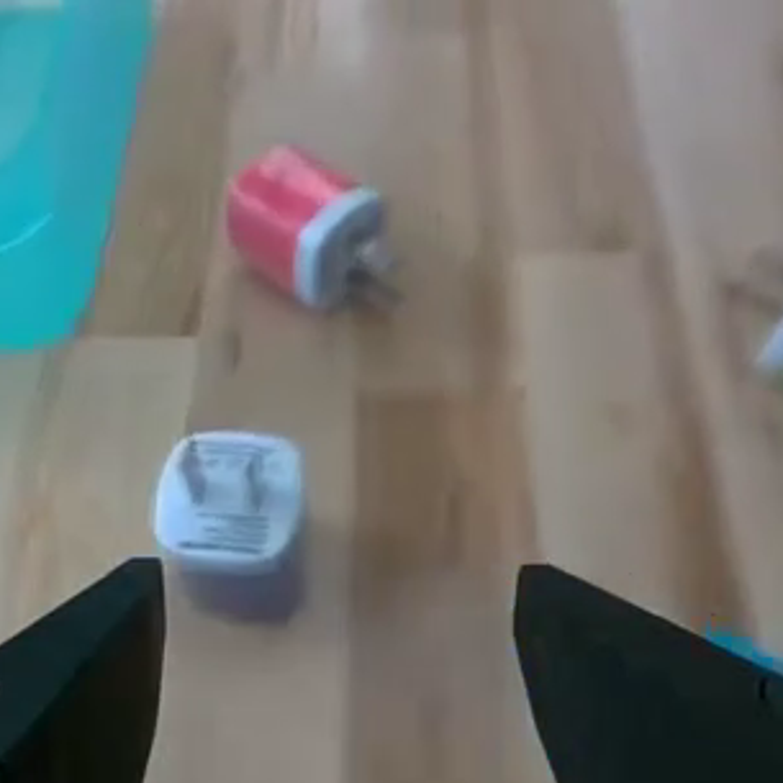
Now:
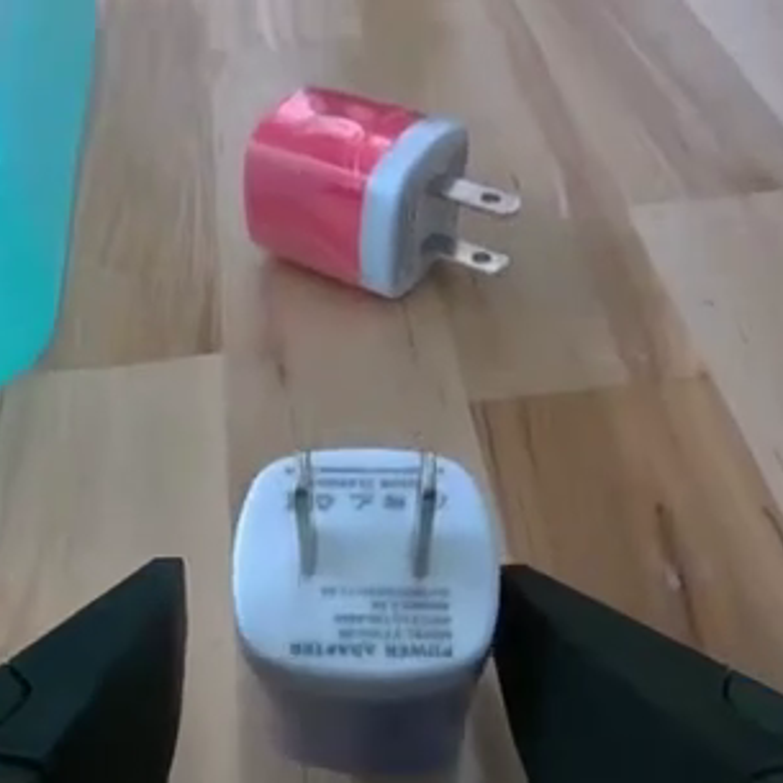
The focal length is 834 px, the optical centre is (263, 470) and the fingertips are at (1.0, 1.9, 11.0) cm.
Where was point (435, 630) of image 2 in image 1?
[257, 539]
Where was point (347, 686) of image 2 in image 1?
[207, 566]
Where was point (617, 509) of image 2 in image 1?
[431, 480]
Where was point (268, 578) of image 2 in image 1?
[172, 504]
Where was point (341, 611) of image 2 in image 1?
[208, 526]
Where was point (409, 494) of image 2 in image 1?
[259, 467]
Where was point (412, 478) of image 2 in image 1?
[261, 453]
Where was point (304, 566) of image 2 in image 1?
[193, 499]
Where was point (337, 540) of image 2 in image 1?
[214, 486]
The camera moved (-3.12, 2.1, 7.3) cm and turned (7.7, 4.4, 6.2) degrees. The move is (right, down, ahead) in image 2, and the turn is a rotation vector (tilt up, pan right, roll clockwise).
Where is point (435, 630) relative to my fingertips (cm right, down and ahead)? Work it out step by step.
Match in image 1: (257, 539)
Lens distortion: small
Corrected for the turn = (257, 539) rotated by (-7.7, -4.4, -6.2) degrees = (206, 658)
Shift in x = 206 − 435 = -229 px
Pixels from centre = 206 − 263 = -57 px
Depth = (focal length × move right − pixels from centre × move ahead) / shift = (834 × (-3.12) − (-57) × 7.3) / (-229) = (-2602.08 − (-416.1)) / (-229) = -2185.98 / (-229) = 9.5 cm
Right of the camera = (x − centre x) × depth / focal length = (435 − 263) × 9.5 / 834 = 2.0 cm
Down from the camera = (y − centre y) × depth / focal length = (630 − 470) × 9.5 / 834 = 1.8 cm
From the fingertips = (right, down, depth) − fingertips = (2.0, 1.8, 9.5) − (1.0, 1.9, 11.0) = (1.0, -0.1, -1.5) cm
If I closed now, would that point be between the fingertips? yes
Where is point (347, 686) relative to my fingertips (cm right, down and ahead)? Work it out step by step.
Match in image 1: (207, 566)
Lens distortion: small
Corrected for the turn = (207, 566) rotated by (-7.7, -4.4, -6.2) degrees = (157, 692)
Shift in x = 157 − 347 = -190 px
Pixels from centre = 157 − 263 = -106 px
Depth = (focal length × move right − pixels from centre × move ahead) / shift = (834 × (-3.12) − (-106) × 7.3) / (-190) = (-2602.08 − (-773.8)) / (-190) = -1828.28 / (-190) = 9.6 cm
Right of the camera = (x − centre x) × depth / focal length = (347 − 263) × 9.6 / 834 = 1.0 cm
Down from the camera = (y − centre y) × depth / focal length = (686 − 470) × 9.6 / 834 = 2.5 cm
From the fingertips = (right, down, depth) − fingertips = (1.0, 2.5, 9.6) − (1.0, 1.9, 11.0) = (0.0, 0.6, -1.4) cm
If I closed now, would that point be between the fingertips? yes
